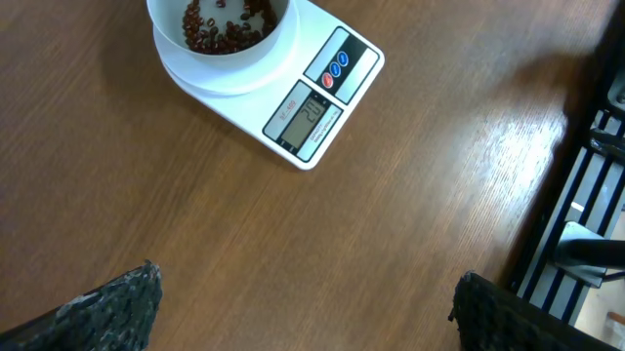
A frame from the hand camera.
The off-center distance of the scale at x=287, y=93 from the gripper centerline is 2.6 centimeters to the left.
Seen from the wrist camera, the scale at x=287, y=93 sits off the gripper axis vertically, at 0.7 centimeters up.
Ignoring sideways offset, the scale at x=287, y=93 is ahead of the fingertips along the approach axis by 25.1 centimeters.
